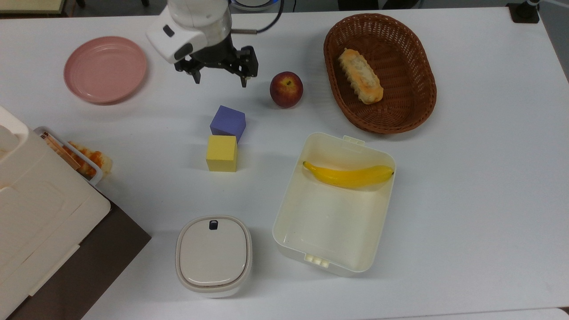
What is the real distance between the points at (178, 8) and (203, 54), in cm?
10.8
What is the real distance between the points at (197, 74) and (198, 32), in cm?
19.9
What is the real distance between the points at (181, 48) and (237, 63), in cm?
15.6
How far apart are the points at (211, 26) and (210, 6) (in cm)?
3.4
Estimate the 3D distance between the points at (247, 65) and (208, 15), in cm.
15.7
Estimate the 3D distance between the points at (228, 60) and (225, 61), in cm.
0.7
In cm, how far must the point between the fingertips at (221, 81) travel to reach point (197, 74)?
4.8
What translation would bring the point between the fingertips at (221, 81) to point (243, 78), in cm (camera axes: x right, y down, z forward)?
4.8, 0.0, -3.2
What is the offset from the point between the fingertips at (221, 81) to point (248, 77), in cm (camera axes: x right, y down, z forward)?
5.6, -0.3, -2.0
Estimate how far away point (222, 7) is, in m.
0.56
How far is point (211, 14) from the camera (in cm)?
55.7
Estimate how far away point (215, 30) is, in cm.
58.6
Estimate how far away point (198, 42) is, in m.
0.59
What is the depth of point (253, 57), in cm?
70.7
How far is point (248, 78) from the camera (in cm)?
75.6
